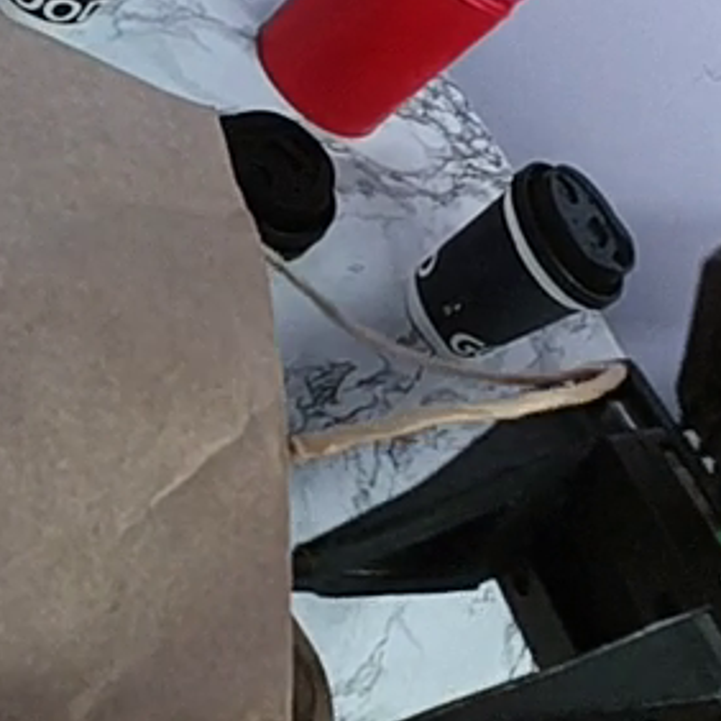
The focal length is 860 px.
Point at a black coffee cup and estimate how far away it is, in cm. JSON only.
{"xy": [548, 254], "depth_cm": 42.5}
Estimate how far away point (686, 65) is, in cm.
61.6
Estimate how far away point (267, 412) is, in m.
0.137
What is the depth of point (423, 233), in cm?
56.0
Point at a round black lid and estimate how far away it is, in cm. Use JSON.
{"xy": [279, 164], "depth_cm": 46.0}
